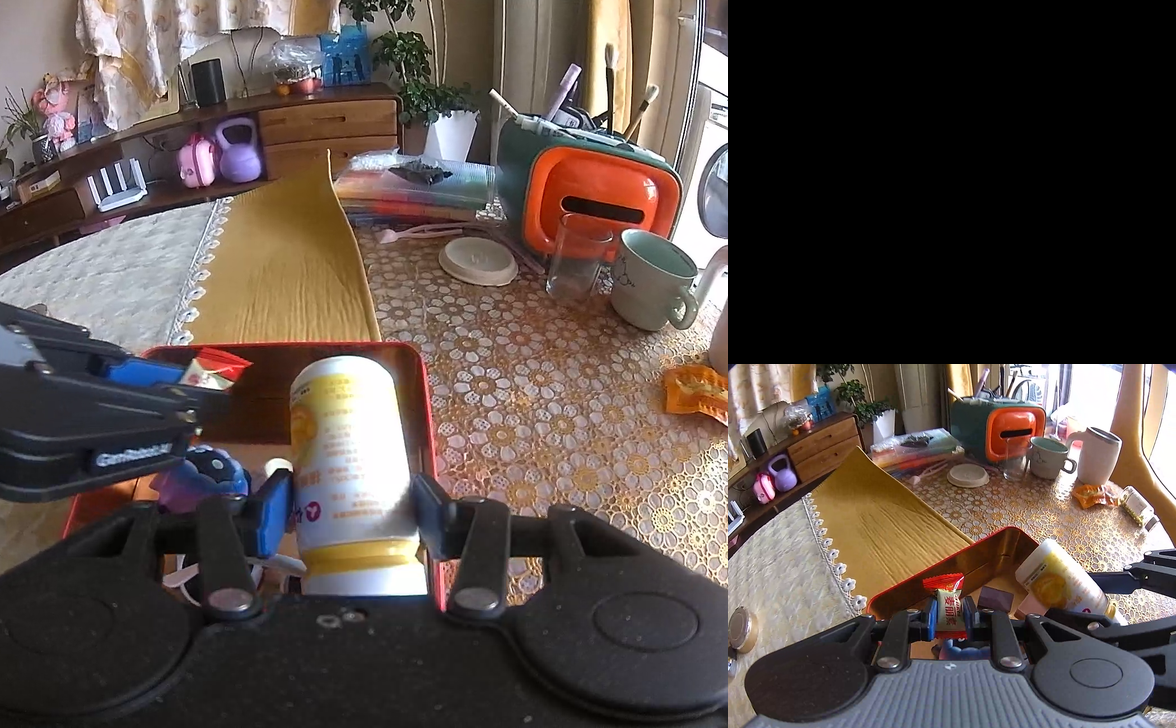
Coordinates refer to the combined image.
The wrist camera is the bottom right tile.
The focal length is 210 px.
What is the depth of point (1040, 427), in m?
0.398
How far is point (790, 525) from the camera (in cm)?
34.6
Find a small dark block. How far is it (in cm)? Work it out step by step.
Position in the image: (995, 600)
Endpoints: (978, 596), (1013, 603)
Span in pixels = √((1013 − 978)² + (603 − 596)²) = 36 px
Real span ≈ 3.7 cm
Distance = focal length × real span ÷ span in pixels = 210 × 3.7 ÷ 36 = 21.6 cm
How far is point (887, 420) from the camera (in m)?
1.261
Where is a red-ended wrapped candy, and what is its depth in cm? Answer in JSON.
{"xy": [948, 608], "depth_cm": 13.8}
